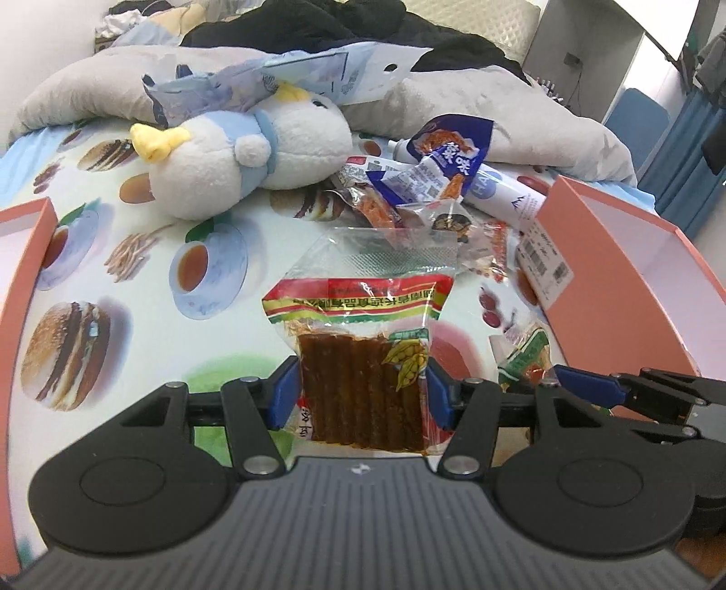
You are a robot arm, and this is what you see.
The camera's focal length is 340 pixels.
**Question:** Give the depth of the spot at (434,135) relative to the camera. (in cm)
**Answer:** 38.5

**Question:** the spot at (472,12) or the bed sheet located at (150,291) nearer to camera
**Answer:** bed sheet located at (150,291)

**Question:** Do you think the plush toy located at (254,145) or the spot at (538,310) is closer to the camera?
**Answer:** plush toy located at (254,145)

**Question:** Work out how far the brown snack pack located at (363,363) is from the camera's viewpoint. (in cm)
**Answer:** 13.6

